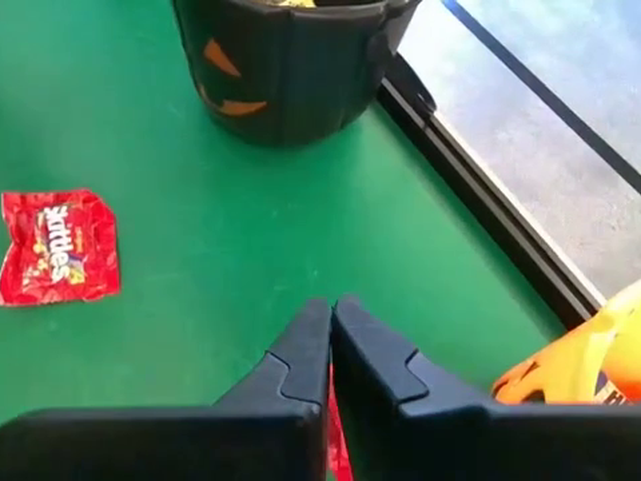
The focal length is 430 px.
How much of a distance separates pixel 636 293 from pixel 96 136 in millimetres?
353

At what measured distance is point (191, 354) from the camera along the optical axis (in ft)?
0.875

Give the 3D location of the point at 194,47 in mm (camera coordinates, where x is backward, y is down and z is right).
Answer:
(-273, -124, -82)

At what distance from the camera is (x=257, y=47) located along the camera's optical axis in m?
0.244

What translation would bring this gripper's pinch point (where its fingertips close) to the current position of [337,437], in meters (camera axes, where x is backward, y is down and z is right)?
(-0.120, 0.085, 0.006)

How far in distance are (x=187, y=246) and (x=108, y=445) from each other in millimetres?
278

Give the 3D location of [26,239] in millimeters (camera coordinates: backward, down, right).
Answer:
(-277, 0, -198)

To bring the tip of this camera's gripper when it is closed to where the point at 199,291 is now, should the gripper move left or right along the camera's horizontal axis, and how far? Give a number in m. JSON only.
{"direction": "left", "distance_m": 0.084}

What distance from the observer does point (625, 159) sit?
5.356ft

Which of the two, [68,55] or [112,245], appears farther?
[68,55]

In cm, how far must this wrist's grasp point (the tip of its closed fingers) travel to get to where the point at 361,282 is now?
19.9

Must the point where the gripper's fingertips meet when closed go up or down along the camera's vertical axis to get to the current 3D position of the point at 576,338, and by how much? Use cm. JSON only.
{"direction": "down", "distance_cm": 2.2}

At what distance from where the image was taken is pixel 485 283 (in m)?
0.320

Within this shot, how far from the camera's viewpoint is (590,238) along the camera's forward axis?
1443 mm

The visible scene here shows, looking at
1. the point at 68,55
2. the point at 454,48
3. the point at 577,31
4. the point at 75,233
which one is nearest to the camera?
the point at 75,233

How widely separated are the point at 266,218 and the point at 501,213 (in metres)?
0.175

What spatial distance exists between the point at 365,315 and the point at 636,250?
1.681 meters

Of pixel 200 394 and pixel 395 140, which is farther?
pixel 395 140

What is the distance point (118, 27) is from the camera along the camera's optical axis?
389mm

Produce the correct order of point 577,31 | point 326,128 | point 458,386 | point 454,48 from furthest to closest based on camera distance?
point 577,31 → point 454,48 → point 326,128 → point 458,386

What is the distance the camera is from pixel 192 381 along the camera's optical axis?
26.0cm

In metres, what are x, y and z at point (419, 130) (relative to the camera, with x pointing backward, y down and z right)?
(-0.362, -0.090, 0.081)

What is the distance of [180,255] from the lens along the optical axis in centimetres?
29.6

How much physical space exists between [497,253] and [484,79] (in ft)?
5.306

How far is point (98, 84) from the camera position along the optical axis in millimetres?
355

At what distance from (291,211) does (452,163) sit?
5.19 inches

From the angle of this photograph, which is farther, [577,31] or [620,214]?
[577,31]
